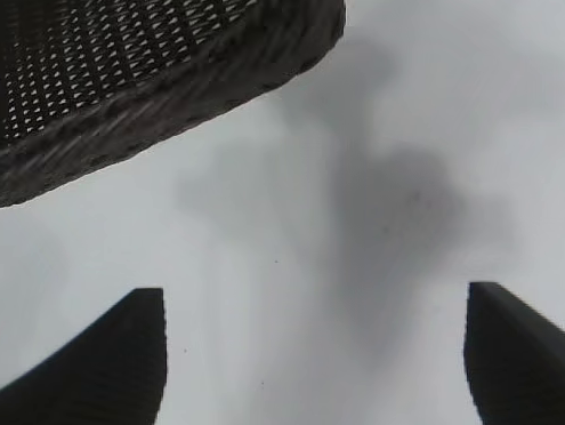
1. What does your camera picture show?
It shows part of a dark woven object on a pale surface, with the dark tips of my gripper at the lower corners.
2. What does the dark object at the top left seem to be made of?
It seems to be made of woven wicker-like strands.
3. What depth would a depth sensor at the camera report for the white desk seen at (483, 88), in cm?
29.5
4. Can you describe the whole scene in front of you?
I see a pale, smooth surface with soft shadows and a few tiny dark specks on it. A dark brown woven object with a thick rim, which looks like part of a basket or tray, comes in at the top left. My two dark gripper fingers show at the bottom left and bottom right corners, with nothing visible between them.
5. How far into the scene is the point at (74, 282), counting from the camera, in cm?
40.8
